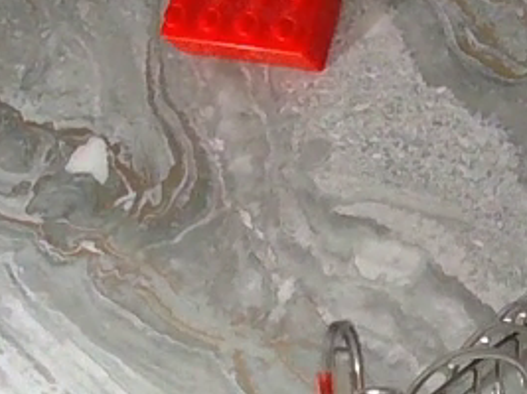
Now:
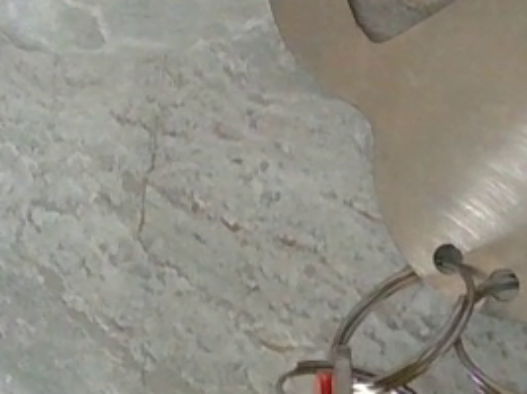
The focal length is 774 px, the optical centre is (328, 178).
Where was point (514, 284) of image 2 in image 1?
out of view
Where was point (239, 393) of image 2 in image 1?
out of view
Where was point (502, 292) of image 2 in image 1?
out of view
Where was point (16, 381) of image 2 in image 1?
out of view
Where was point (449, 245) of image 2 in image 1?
out of view
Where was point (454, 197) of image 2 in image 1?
out of view
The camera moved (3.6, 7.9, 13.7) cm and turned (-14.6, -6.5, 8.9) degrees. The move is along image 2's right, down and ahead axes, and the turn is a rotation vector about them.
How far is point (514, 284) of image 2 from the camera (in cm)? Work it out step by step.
In image 1: out of view, so can't triangulate
Depth by eye ≈ 10.6 cm
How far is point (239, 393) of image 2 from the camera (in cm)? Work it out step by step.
In image 1: out of view, so can't triangulate
Depth by eye ≈ 12.5 cm
